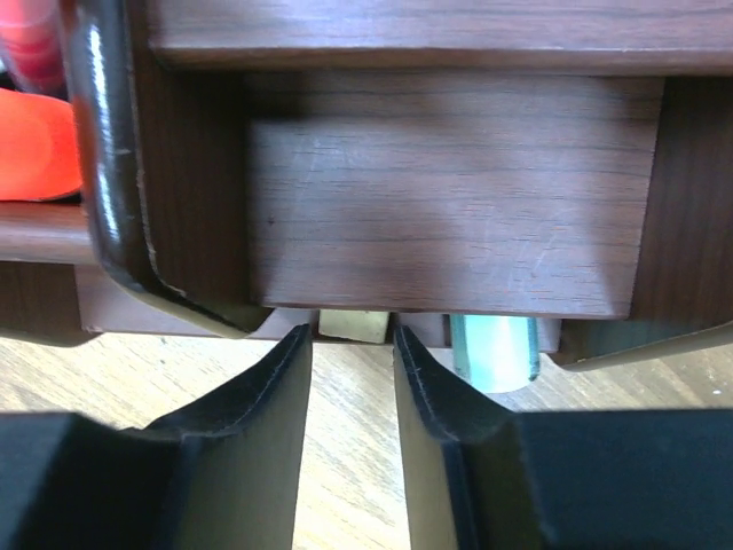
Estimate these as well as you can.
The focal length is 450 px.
Query: Estimate how far from the lens the desk organizer at 447,195 is. Answer in mm. Tell me briefly.
Result: The desk organizer at 447,195 sits about 102 mm away.
Query: How much farther than point 487,131 is point 320,487 from the camera? Answer in mm. Tell me briefly.
Result: 118 mm more distance.
Query: Does point 0,232 or point 583,298 sit farther from the camera? Tell me briefly.
Result: Looks like point 583,298.
Query: Estimate the depth separation of point 218,140 relative to point 227,470. Answer in mm. Tell me briefly.
Result: 23 mm farther.
Query: Tell me how far it is between point 218,140 and the desk organizer at 447,195. Answer in mm. Tell me briefly.
Result: roughly 50 mm
Query: Say the depth of point 197,215. Answer in mm. Tell me briefly.
Result: Its depth is about 81 mm.
Query: I'd like to know the distance between point 487,131 and point 0,232. Answer in mm. Tell me briefly.
Result: About 92 mm apart.
